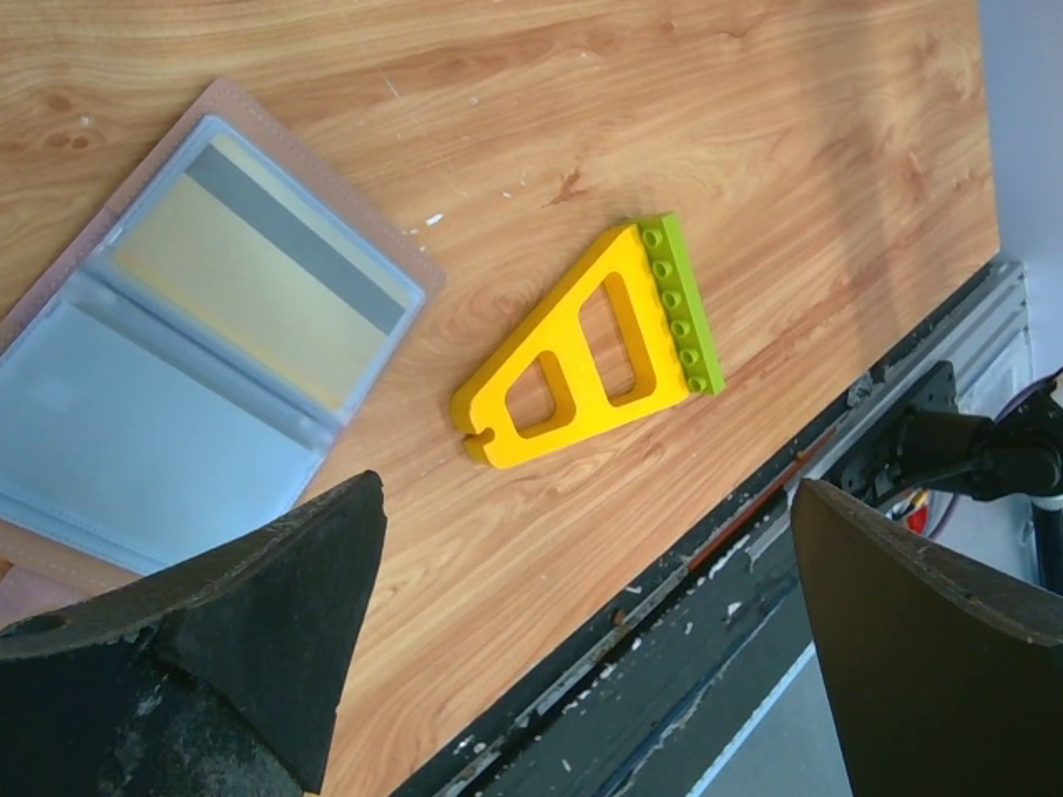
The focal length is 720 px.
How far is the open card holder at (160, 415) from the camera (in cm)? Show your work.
True size ~ 15.8 cm
Opposite edges: (13, 564), (348, 186)
Size in pixels = sqrt((348 - 13)**2 + (564 - 186)**2) = 505 px
Depth = focal length * true size / size in pixels = 720 * 15.8 / 505 = 22.5 cm
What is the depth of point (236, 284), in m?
0.23
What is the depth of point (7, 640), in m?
0.07
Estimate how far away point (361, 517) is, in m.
0.13
